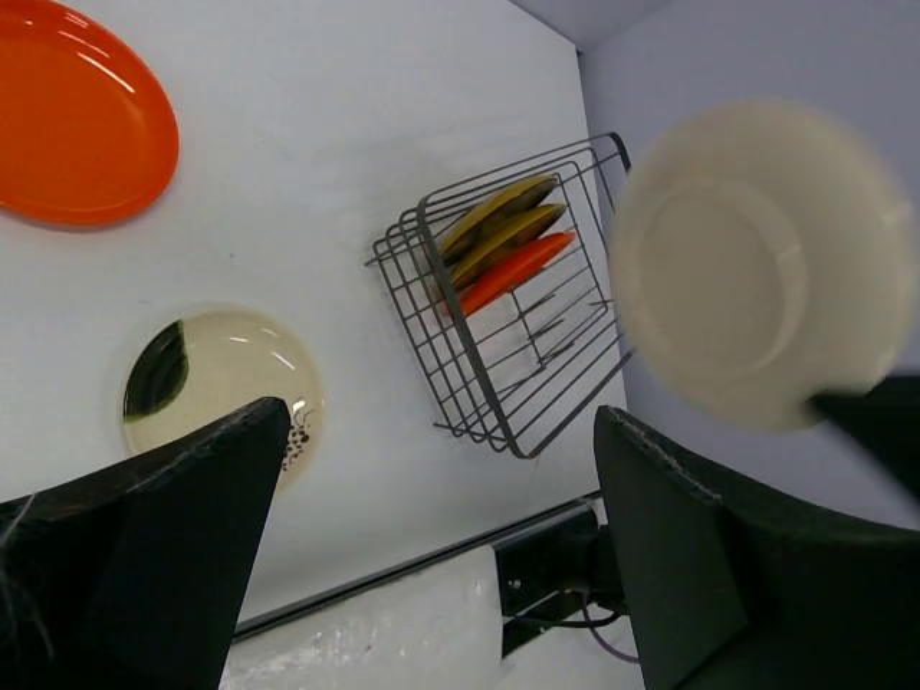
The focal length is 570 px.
Q: Quick check: fingertips to the orange plate at (88, 121), along the approach axis, how far?
A: 28.0 cm from the fingertips.
Q: Is the orange plate at (88, 121) left or right of the robot hand?
A: Hmm, left.
